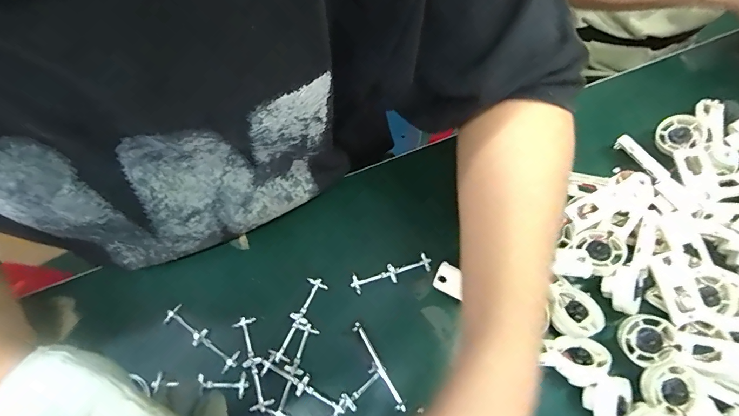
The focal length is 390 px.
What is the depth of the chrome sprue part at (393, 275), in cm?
34.2
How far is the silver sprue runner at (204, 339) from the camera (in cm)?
31.4
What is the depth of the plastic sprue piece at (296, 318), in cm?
32.0
